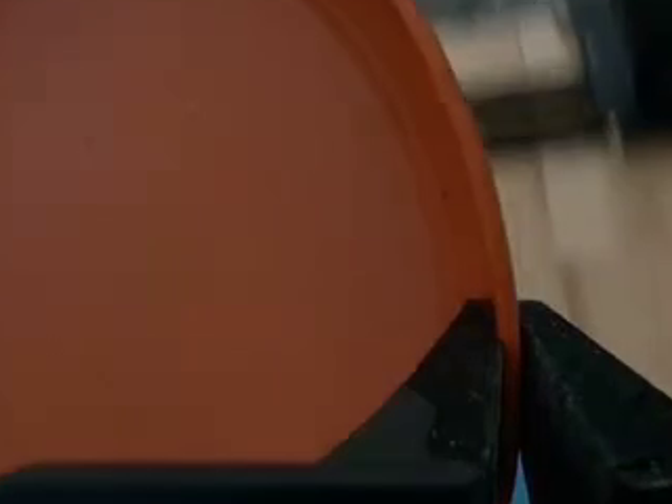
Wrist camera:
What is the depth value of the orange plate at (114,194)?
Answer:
14.9cm.
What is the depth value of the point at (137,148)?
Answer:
14.4cm.
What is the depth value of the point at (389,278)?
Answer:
12.4cm.
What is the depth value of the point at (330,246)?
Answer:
12.9cm.
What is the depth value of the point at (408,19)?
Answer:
9.9cm.
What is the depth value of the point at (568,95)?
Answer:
57.7cm.
